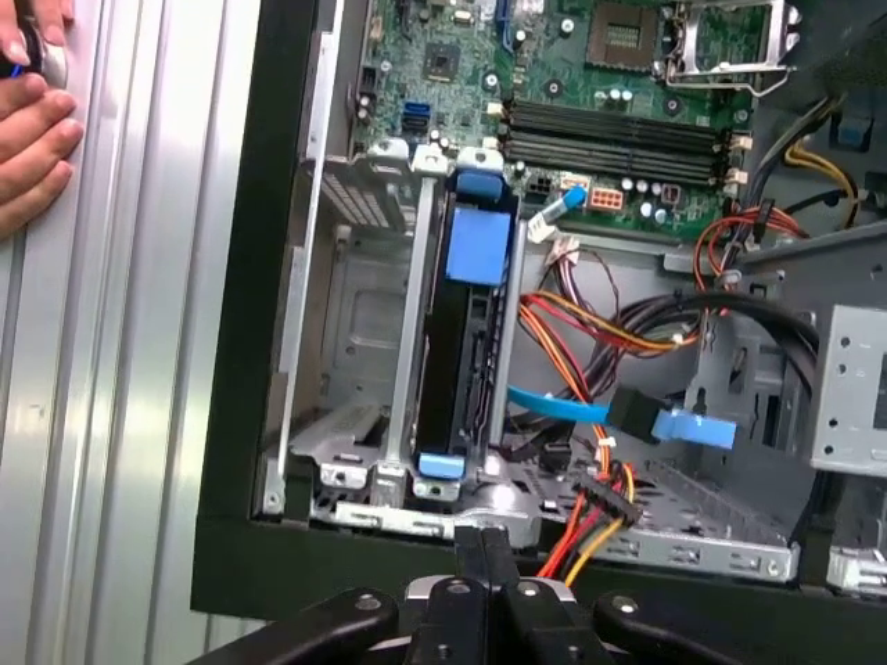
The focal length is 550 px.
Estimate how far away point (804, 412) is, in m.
0.251
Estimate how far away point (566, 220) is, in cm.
34.7
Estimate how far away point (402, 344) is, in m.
0.208
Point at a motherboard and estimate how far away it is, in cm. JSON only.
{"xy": [546, 82], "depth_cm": 34.0}
